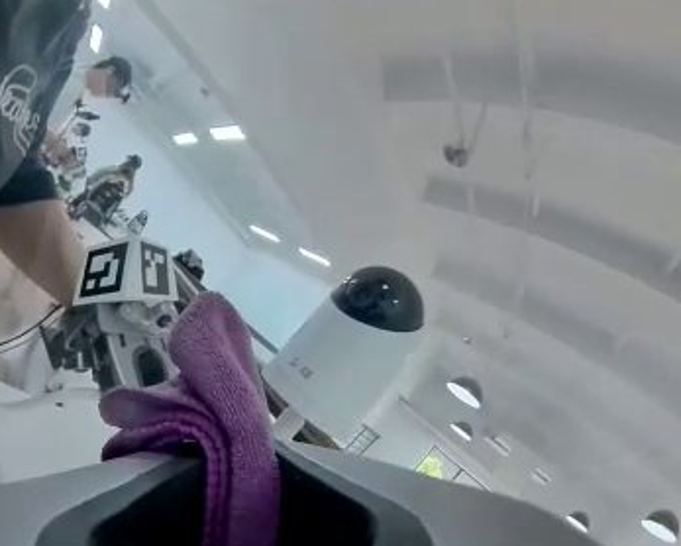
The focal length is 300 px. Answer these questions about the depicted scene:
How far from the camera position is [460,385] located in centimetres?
400.2

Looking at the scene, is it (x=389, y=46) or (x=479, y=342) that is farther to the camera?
(x=479, y=342)

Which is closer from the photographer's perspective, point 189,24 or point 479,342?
point 189,24

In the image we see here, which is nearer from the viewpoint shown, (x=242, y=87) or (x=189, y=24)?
(x=189, y=24)

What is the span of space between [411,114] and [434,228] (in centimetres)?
187.3

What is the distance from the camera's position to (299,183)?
295.0 cm

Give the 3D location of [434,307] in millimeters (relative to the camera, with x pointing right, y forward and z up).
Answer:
(1943, 6287, -677)

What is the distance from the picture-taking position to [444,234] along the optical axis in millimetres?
4666

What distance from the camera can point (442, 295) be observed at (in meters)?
5.80

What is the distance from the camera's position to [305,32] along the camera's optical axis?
7.557ft

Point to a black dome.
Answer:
[379,297]

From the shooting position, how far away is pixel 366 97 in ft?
10.00

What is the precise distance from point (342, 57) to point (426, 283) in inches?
160.79

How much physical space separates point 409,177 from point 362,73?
1550mm

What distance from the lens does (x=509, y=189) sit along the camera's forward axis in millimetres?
3359

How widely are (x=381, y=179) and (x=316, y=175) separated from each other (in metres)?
1.02

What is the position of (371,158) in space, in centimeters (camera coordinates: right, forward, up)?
(40.0, 349.1, 132.3)

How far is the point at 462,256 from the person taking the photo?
4764mm
